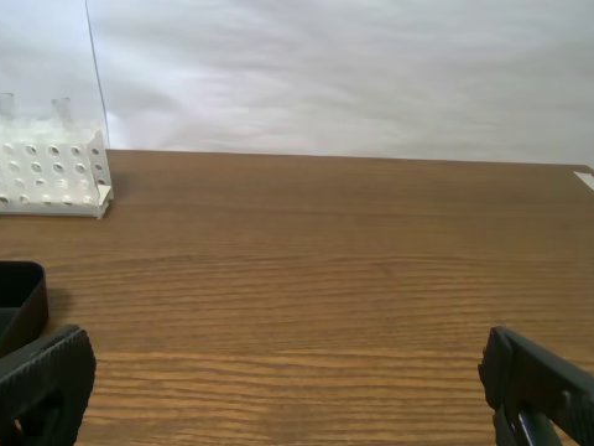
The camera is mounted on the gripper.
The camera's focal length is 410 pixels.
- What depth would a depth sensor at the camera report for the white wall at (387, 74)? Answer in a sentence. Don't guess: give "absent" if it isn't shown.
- Relative to the camera, the white wall at (387, 74) sits at a depth of 22.9 inches.
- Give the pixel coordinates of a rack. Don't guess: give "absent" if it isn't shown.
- (6, 175)
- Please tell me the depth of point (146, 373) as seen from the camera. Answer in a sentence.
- In this image, the depth of point (146, 373) is roughly 11.0 inches.
